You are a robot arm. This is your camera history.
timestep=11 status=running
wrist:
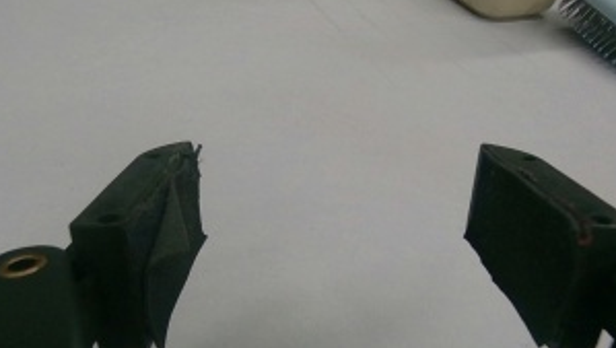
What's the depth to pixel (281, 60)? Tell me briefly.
The picture puts pixel (281, 60) at a depth of 280 mm.

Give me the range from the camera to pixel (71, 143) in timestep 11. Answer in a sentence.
Pixel (71, 143) in timestep 11 has a depth from the camera of 202 mm.

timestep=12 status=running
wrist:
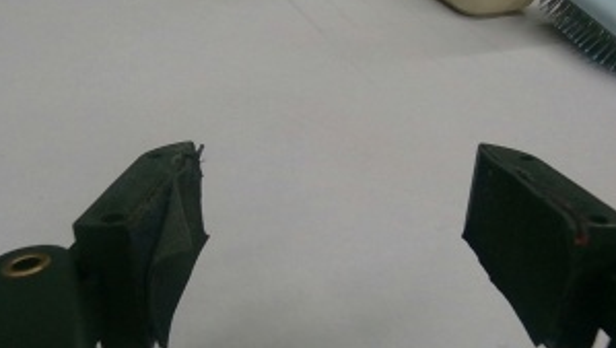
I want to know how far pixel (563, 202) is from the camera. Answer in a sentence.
The distance between the camera and pixel (563, 202) comes out to 81 mm.

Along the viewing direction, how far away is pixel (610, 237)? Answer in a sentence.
The estimated depth of pixel (610, 237) from the camera is 74 mm.

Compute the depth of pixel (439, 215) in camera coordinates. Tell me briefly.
The depth of pixel (439, 215) is 199 mm.

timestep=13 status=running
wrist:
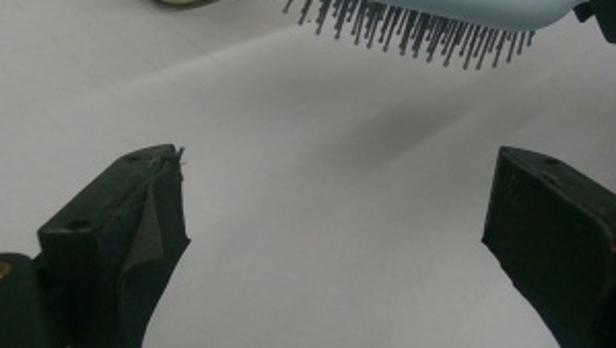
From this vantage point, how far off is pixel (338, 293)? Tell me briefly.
Pixel (338, 293) is at a depth of 168 mm.

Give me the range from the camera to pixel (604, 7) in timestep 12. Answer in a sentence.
The z-distance from the camera to pixel (604, 7) in timestep 12 is 319 mm.

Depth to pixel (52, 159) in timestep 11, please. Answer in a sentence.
The distance from the camera to pixel (52, 159) in timestep 11 is 192 mm.

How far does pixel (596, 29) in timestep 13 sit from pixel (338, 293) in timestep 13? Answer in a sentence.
Going straight from pixel (338, 293) in timestep 13 to pixel (596, 29) in timestep 13 covers 347 mm.

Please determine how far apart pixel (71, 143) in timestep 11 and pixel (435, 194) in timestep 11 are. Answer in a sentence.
distance from pixel (71, 143) in timestep 11 to pixel (435, 194) in timestep 11 is roughly 167 mm

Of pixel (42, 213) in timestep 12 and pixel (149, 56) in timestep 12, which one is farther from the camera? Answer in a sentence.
Of the pair pixel (149, 56) in timestep 12 and pixel (42, 213) in timestep 12, the one farther out is pixel (149, 56) in timestep 12.

